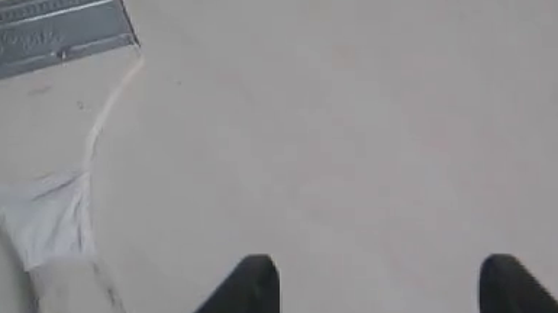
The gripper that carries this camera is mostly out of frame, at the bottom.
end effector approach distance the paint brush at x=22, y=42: 14 cm.
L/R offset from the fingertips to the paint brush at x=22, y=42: Left by 12 cm.
